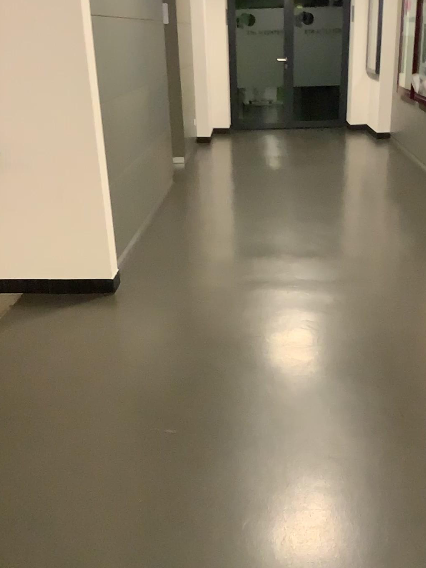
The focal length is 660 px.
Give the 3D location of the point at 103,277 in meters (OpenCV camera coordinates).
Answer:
(-0.68, -0.04, 4.15)

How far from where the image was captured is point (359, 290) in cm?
397

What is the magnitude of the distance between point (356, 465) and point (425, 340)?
113 cm

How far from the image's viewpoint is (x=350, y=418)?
2674mm

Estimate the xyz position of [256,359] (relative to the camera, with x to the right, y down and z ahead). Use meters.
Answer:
(0.21, 0.36, 3.20)

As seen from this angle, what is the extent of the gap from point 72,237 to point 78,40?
3.68 feet

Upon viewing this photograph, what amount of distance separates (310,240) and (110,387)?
94.2 inches

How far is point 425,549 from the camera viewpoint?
1.96 metres

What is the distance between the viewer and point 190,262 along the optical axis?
4573 millimetres

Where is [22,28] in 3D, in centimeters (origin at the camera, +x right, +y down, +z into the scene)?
(-102, -137, 363)

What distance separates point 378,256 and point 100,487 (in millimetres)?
2824

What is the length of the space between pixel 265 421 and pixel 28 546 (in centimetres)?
103

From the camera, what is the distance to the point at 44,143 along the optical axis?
3.84 metres

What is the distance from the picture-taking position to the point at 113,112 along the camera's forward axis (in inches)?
176

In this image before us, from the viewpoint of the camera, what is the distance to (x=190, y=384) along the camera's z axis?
3011 mm

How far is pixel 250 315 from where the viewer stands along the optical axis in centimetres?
369

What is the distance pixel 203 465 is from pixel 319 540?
56 cm

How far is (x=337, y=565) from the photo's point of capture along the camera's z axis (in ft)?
6.31
